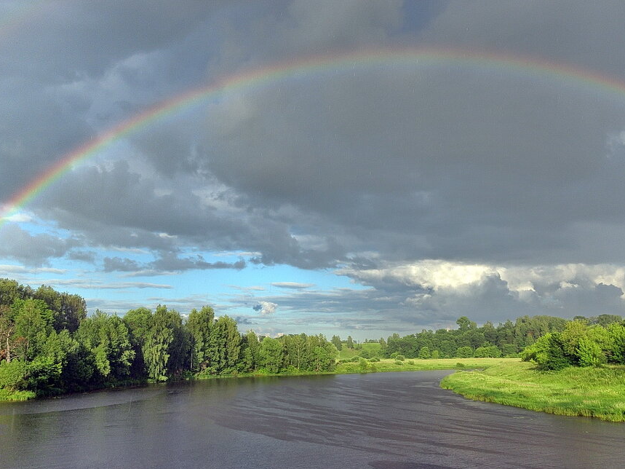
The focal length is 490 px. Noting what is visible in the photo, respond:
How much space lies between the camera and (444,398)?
61.3 metres

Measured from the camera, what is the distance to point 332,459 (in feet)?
90.9

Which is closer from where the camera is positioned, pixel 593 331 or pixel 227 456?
pixel 227 456

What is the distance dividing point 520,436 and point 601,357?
4556 cm

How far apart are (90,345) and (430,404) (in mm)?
53824

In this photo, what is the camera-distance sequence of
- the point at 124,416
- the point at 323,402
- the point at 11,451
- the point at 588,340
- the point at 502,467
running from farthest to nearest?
1. the point at 588,340
2. the point at 323,402
3. the point at 124,416
4. the point at 11,451
5. the point at 502,467

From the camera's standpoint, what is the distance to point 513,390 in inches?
2340

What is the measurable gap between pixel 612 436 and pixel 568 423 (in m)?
6.53

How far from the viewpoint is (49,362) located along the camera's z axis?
64202mm

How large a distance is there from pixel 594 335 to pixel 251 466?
6607 cm

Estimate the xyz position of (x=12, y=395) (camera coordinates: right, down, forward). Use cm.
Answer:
(-3571, 1927, 6025)

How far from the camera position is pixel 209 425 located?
136 feet

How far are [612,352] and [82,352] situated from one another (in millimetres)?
79877

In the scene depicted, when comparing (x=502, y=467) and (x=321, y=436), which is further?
(x=321, y=436)

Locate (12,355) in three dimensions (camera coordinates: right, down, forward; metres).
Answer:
(-46.02, 18.62, 77.97)

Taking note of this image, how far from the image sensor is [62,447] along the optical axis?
31.5 m

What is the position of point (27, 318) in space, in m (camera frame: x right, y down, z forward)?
(-40.67, 12.09, 72.44)

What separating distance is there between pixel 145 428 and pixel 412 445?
21796 mm

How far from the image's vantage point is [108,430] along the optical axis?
3885 centimetres

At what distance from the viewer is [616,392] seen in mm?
49261

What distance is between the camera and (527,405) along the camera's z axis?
49.6 metres

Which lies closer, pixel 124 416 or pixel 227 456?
pixel 227 456

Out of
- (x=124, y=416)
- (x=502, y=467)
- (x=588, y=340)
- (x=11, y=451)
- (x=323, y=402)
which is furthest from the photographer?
(x=588, y=340)
